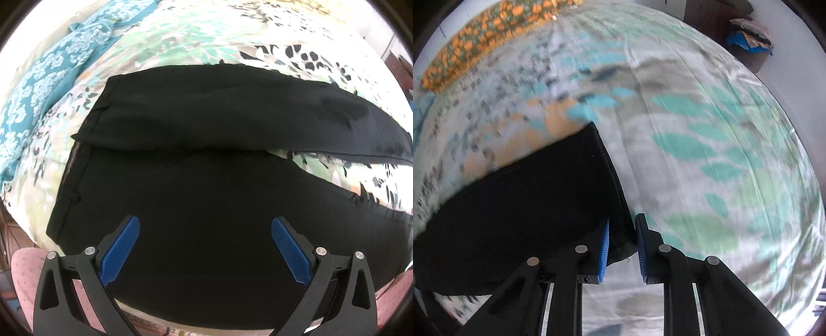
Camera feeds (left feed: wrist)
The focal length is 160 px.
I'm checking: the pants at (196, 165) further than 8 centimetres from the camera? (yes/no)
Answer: yes
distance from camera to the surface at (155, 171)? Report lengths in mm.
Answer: 184 millimetres
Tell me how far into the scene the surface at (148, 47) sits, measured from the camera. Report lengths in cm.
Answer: 30.5 centimetres
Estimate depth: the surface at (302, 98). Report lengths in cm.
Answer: 19.4 centimetres
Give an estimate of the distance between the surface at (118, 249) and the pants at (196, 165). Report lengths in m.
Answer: 0.126 metres
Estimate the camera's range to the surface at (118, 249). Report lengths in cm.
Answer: 7.2 centimetres
